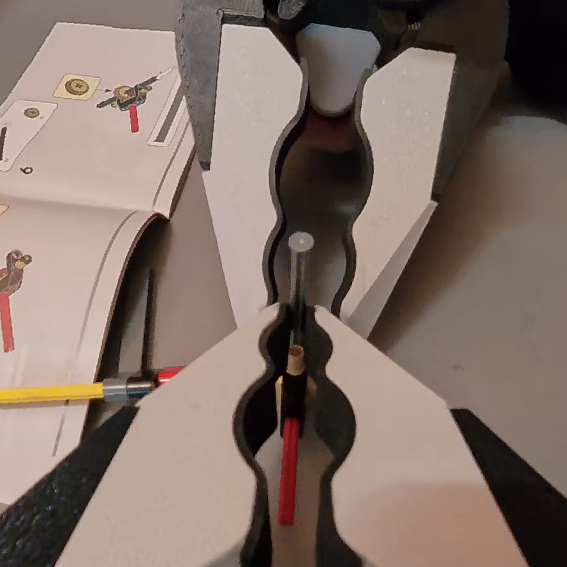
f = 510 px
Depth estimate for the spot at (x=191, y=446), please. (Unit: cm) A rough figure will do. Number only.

8

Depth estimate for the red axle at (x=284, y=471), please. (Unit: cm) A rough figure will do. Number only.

15

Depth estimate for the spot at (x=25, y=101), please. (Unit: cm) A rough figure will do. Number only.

28

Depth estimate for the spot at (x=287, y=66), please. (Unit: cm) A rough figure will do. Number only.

16

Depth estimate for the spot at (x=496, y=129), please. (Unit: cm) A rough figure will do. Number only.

26

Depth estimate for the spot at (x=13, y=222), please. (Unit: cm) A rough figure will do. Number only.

21

